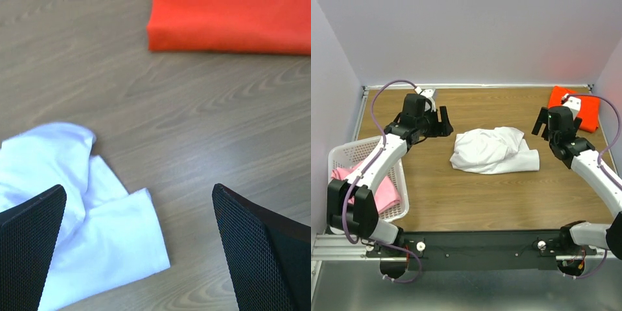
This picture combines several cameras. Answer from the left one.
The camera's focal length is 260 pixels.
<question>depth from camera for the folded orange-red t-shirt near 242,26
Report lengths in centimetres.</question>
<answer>About 31.9 centimetres.</answer>
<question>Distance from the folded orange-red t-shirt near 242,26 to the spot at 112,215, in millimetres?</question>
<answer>About 283 millimetres.</answer>
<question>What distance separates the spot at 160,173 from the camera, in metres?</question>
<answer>About 0.325 metres.</answer>
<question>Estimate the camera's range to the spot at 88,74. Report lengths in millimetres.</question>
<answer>About 356 millimetres.</answer>
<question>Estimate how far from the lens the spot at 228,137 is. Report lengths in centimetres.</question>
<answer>About 32.9 centimetres.</answer>
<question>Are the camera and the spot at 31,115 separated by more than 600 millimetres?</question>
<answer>No.</answer>
